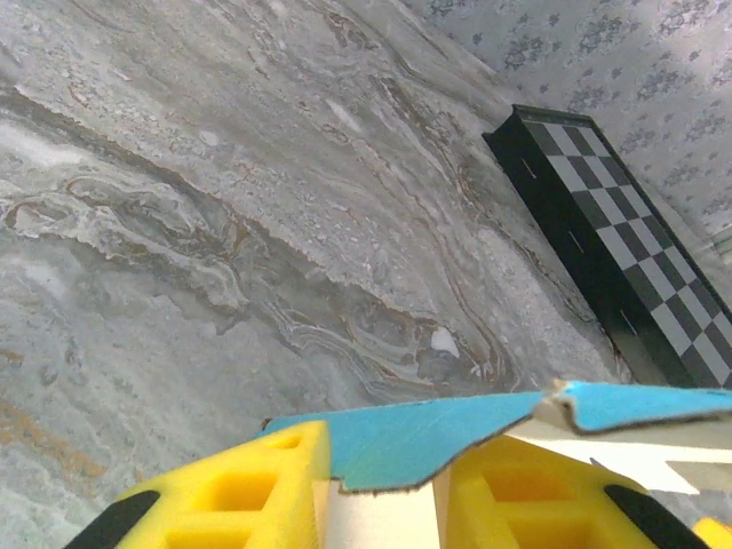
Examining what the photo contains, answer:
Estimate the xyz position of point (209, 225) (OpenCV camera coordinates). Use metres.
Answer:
(-0.080, -0.024, 0.222)

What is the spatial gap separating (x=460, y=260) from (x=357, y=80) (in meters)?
0.171

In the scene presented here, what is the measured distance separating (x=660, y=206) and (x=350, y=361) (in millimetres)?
635

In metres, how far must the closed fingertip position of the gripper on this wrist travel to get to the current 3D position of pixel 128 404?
0.117

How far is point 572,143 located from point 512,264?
18.2 cm

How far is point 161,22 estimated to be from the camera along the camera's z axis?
27.2cm

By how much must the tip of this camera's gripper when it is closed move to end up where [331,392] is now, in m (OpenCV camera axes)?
(-0.021, 0.021, 0.121)

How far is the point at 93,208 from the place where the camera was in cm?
19.3

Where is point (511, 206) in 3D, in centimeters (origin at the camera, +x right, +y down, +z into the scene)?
(12.6, -6.2, 40.4)

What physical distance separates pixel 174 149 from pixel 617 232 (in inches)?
14.49

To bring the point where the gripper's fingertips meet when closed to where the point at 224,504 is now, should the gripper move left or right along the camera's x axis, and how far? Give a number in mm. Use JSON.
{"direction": "left", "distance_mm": 25}

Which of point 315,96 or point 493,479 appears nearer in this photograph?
point 493,479

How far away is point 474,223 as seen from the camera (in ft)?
1.168

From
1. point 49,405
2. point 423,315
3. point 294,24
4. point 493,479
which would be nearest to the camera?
point 493,479

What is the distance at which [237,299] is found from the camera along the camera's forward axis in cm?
21.1

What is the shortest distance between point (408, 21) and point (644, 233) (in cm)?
33.1

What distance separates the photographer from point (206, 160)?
240 millimetres

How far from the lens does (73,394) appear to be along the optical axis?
15.7 centimetres

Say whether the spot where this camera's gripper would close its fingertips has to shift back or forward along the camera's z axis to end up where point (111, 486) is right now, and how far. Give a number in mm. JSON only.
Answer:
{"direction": "forward", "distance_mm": 57}

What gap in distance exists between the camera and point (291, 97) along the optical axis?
12.04 inches

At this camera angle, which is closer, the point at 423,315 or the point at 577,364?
the point at 423,315

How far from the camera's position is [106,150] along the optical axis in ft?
0.690

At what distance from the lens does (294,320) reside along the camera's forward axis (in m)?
0.222

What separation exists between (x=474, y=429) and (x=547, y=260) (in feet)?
1.162

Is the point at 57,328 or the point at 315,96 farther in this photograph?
the point at 315,96

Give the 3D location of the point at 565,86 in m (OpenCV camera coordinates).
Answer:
(0.251, -0.244, 0.576)

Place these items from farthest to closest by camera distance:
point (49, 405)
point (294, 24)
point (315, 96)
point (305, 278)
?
point (294, 24) > point (315, 96) > point (305, 278) > point (49, 405)
